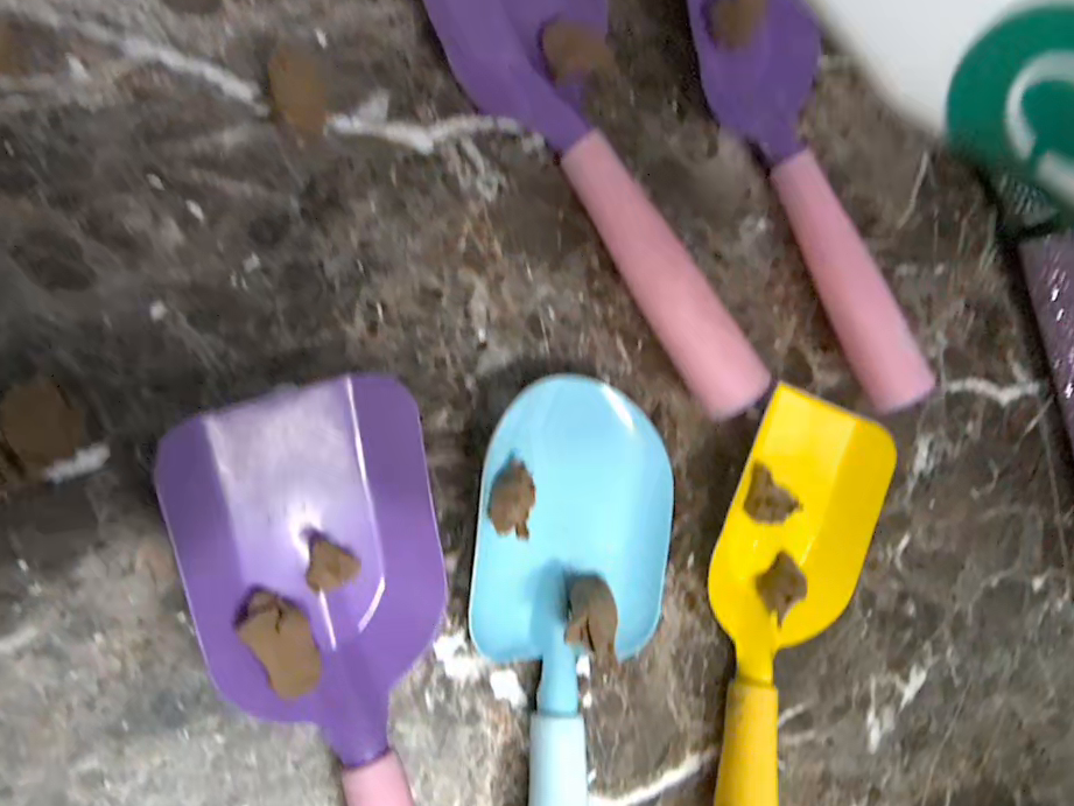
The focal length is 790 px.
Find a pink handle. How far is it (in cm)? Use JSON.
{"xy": [720, 365], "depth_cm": 26.3}
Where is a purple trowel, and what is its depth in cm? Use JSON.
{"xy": [758, 79], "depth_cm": 31.1}
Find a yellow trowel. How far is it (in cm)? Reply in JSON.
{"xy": [821, 463], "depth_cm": 29.8}
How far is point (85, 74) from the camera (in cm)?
21.4
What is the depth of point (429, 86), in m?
0.26
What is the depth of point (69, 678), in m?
0.20
